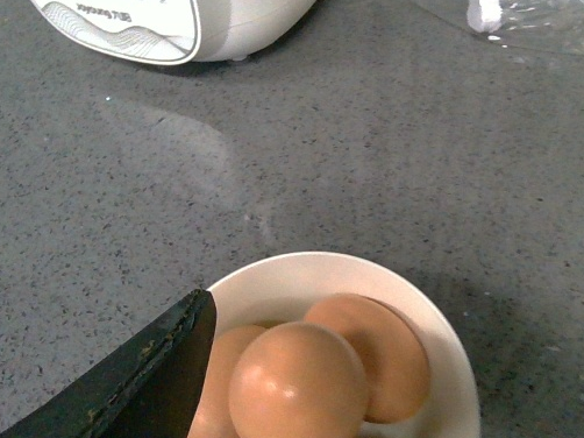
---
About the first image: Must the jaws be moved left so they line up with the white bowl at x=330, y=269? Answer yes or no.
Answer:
yes
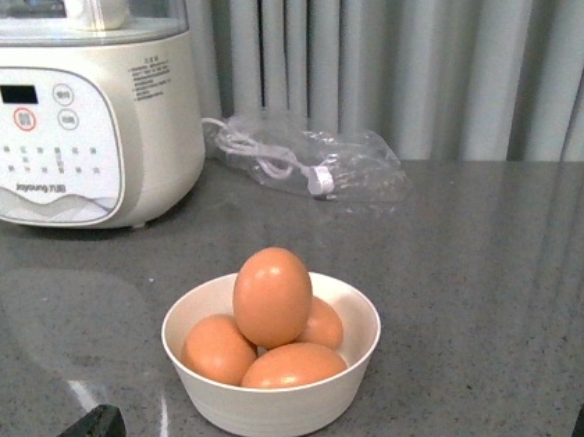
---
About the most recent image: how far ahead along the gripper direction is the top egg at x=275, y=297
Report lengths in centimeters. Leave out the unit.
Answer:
16.5
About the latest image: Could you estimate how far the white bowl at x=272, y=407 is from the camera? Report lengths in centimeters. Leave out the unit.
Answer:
26.5
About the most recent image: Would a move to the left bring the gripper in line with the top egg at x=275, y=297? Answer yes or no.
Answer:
yes
